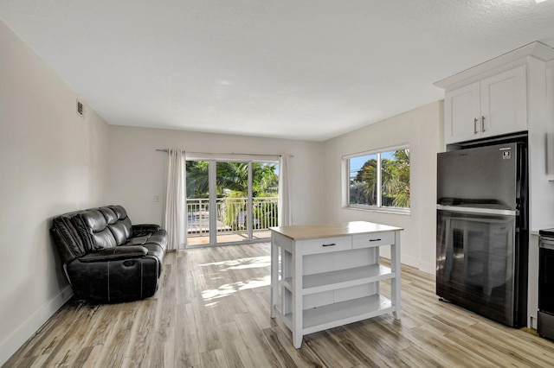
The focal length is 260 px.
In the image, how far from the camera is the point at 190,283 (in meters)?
3.52

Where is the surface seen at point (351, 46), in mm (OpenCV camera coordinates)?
(653, -1205, 2258)

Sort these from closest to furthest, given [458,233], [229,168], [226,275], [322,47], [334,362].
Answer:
[334,362] → [322,47] → [458,233] → [226,275] → [229,168]

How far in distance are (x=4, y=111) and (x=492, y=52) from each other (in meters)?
4.09

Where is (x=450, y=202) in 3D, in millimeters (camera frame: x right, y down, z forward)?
(1884, 202, 2809)

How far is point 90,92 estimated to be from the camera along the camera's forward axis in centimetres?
336

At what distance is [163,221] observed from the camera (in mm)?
5316

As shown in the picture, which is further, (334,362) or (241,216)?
(241,216)

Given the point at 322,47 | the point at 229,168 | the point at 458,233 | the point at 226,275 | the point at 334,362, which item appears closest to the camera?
the point at 334,362

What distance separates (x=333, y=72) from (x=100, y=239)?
3.31m

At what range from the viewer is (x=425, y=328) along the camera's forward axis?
91.5 inches

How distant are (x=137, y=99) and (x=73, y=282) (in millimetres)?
2389

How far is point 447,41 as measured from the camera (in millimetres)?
2186

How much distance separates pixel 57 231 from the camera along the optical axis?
2660 millimetres

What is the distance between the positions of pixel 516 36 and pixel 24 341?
4755mm

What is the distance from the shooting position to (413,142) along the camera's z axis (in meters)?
4.09

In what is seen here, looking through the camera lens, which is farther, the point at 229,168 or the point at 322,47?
the point at 229,168

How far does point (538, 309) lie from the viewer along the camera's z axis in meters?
2.23

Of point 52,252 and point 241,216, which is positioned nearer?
point 52,252

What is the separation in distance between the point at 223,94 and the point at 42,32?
1.76m

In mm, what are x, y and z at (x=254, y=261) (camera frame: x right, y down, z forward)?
(-407, 1373, 4586)

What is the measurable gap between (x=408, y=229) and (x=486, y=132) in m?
1.99

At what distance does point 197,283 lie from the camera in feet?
11.6
